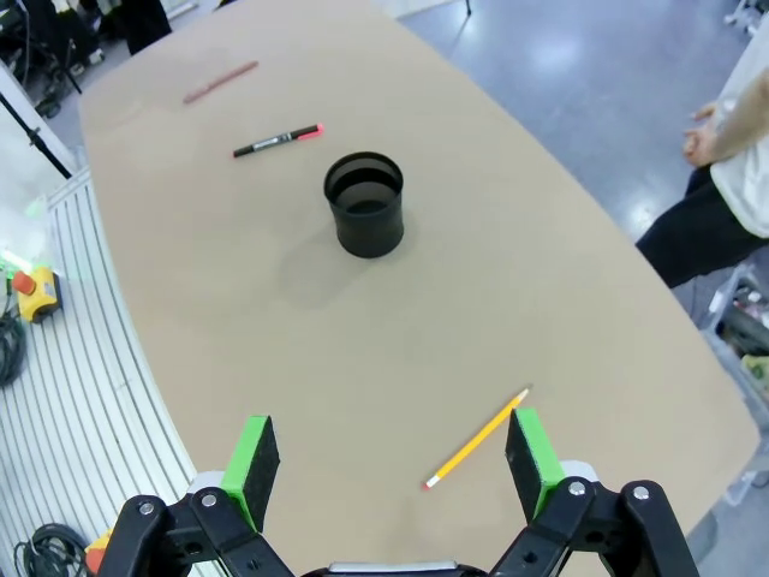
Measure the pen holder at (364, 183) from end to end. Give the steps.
Physical span ~ 12.1 cm
Endpoints: (364, 153), (364, 257)
Span in the image = 257 - 153 = 104 px
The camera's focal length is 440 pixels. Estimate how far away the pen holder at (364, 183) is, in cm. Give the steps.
Distance = focal length * physical span / span in the image = 440 * 12.1 / 104 = 51.2 cm
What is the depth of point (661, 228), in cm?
90.8
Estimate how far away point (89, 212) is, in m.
0.735
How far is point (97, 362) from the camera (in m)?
0.625
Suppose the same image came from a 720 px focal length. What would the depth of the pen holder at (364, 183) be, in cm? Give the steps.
Distance = focal length * physical span / span in the image = 720 * 12.1 / 104 = 83.8 cm
